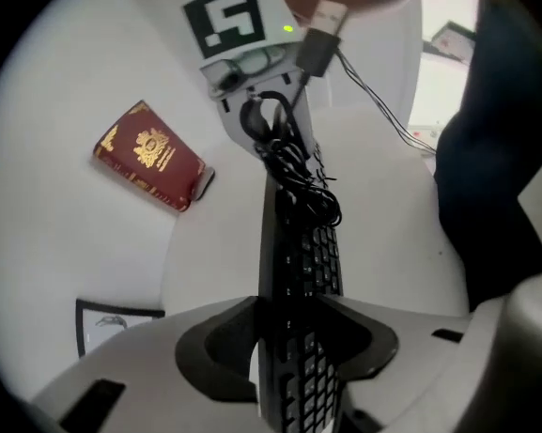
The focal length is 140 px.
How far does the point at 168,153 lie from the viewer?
31.2 centimetres

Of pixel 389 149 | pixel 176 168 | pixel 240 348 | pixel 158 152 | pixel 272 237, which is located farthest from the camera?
pixel 176 168

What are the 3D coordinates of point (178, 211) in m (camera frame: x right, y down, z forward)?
(-0.272, -0.016, 0.384)

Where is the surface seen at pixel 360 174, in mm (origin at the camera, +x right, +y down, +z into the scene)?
(148, -73, 208)

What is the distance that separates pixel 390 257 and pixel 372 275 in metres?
0.034

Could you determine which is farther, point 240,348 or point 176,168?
point 176,168

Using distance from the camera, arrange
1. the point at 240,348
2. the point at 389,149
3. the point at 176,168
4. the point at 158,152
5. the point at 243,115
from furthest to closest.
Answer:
1. the point at 176,168
2. the point at 158,152
3. the point at 389,149
4. the point at 243,115
5. the point at 240,348

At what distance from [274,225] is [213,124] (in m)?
0.652

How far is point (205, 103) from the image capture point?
0.493 m

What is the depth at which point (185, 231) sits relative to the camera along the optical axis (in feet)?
1.090

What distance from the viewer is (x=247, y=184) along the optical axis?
30.4cm

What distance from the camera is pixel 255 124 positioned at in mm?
149

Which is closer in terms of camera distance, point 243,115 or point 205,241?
point 243,115

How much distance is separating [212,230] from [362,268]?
0.277 m

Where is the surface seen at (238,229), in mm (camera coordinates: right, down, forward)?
(-61, 24, 261)

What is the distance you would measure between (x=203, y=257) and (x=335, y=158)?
1.062 feet

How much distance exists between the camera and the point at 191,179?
1.238 ft

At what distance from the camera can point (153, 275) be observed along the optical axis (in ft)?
0.945

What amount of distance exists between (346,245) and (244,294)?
167 millimetres

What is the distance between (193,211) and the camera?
349mm

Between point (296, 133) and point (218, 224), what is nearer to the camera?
point (296, 133)

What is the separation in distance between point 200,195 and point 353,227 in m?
0.367

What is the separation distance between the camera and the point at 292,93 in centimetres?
11.7
